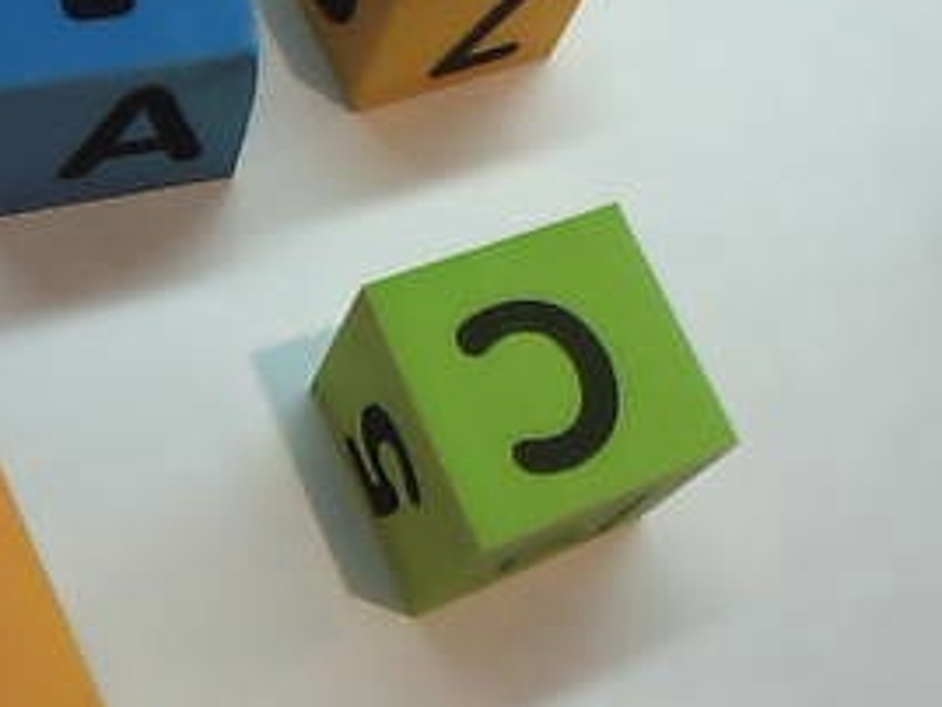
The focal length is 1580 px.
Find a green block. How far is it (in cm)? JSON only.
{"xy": [513, 393], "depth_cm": 26.6}
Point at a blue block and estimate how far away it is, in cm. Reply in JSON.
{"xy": [85, 8], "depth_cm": 27.2}
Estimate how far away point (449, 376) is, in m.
0.26
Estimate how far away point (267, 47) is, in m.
0.34
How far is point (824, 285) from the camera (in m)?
0.36
